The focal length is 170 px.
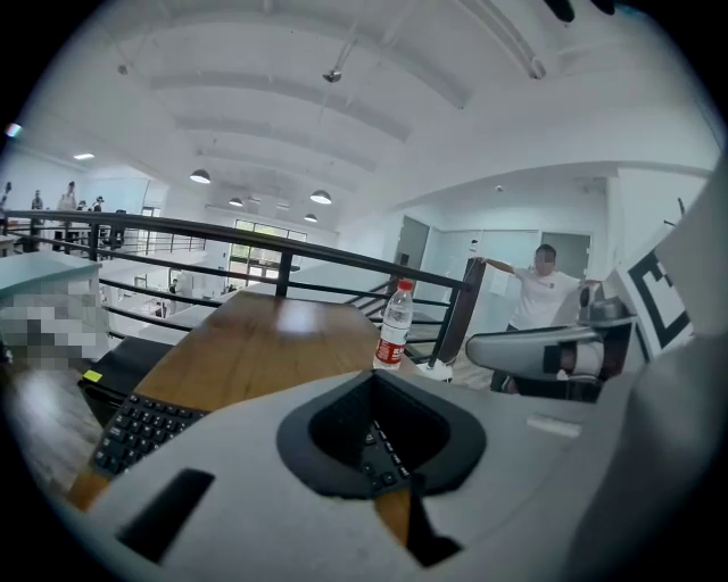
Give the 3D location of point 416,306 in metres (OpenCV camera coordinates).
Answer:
(1.256, 0.504, 4.493)

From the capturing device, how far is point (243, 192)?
4.491m

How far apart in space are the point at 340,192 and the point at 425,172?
11.812ft

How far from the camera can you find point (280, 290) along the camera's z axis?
0.866 metres

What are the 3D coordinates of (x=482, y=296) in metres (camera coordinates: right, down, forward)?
(2.490, 0.191, 3.405)

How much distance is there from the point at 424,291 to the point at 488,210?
2435 millimetres

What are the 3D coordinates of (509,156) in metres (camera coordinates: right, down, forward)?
(1.392, -1.318, 1.180)

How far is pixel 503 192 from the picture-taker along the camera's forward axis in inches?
104.78

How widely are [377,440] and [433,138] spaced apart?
11.353 ft

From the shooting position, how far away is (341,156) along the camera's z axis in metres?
3.566

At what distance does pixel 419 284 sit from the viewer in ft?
14.431

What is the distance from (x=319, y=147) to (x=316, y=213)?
254.6 cm

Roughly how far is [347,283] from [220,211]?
5.737m

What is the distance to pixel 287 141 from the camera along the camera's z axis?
9.893ft

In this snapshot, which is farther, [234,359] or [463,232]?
[463,232]

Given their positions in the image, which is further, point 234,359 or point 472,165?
point 472,165

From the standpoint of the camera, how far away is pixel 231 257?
505.2 cm

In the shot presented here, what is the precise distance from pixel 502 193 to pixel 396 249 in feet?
8.436

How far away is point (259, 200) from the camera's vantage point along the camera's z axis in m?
4.782

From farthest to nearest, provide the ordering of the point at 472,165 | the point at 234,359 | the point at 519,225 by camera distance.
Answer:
the point at 519,225 → the point at 472,165 → the point at 234,359

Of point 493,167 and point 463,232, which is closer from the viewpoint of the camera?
point 493,167

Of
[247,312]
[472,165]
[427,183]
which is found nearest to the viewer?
[247,312]

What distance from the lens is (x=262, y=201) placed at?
481.2cm
